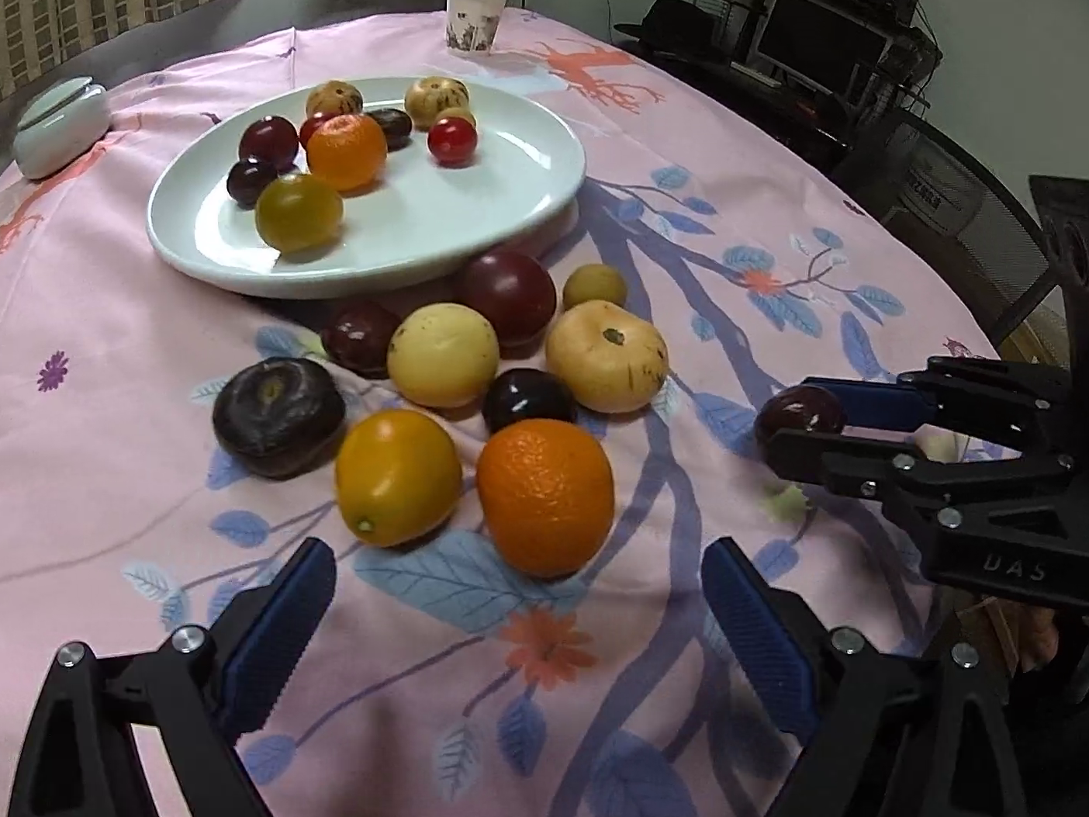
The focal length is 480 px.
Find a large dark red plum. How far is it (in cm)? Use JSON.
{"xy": [506, 295], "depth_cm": 17.1}
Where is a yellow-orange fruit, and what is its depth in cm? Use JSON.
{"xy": [397, 477], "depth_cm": 12.1}
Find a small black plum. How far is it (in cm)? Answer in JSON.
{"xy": [529, 399], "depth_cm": 15.3}
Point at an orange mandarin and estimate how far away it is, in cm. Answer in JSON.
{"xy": [347, 151], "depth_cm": 21.6}
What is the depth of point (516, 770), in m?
0.10
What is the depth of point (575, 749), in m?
0.10
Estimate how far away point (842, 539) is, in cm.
13.5
